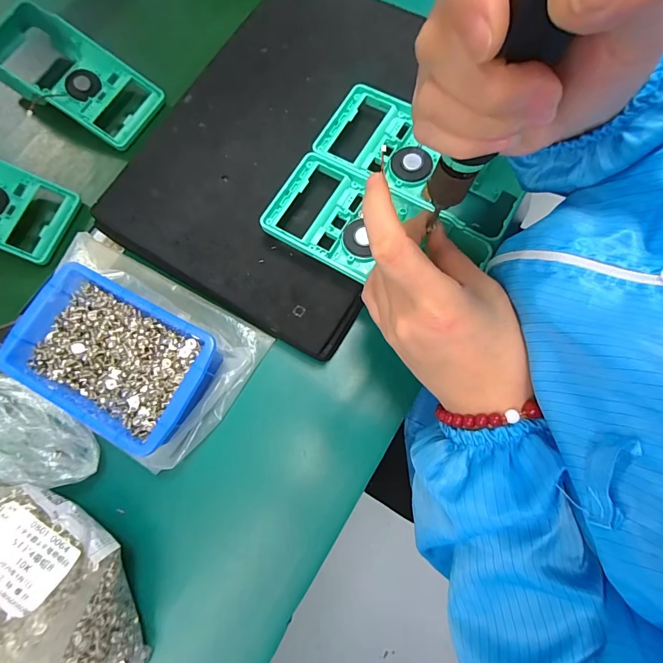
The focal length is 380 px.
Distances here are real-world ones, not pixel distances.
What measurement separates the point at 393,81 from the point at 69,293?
342 millimetres

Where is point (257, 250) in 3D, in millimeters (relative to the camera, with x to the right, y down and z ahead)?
(-64, -69, 324)

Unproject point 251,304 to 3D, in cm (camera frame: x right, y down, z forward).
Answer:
(-6.6, -2.2, 30.8)

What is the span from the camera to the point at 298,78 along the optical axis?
14.58 inches

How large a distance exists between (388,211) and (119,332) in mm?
238

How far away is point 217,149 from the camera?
1.150 ft

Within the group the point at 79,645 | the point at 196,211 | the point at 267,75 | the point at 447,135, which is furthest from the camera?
the point at 267,75

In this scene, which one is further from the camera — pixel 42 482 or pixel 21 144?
pixel 21 144

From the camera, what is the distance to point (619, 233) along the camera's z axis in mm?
230

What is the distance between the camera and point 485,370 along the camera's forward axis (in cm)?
21.7

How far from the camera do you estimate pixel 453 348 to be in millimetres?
212

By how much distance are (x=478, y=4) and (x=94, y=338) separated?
1.045ft

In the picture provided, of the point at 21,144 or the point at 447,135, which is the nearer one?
the point at 447,135

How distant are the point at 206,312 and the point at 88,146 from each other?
0.25 m

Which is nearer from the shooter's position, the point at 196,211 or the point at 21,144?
the point at 196,211

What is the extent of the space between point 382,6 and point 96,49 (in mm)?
299

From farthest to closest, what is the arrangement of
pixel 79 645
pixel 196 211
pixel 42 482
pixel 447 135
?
pixel 196 211
pixel 42 482
pixel 79 645
pixel 447 135

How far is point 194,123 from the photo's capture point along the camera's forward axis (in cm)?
35.6

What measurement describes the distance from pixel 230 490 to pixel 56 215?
1.021ft

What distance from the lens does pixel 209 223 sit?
32.9 cm

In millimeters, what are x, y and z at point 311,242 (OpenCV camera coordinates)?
(-17, -71, 305)

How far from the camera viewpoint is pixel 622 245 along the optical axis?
8.84 inches

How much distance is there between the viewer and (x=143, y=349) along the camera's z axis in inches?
11.82
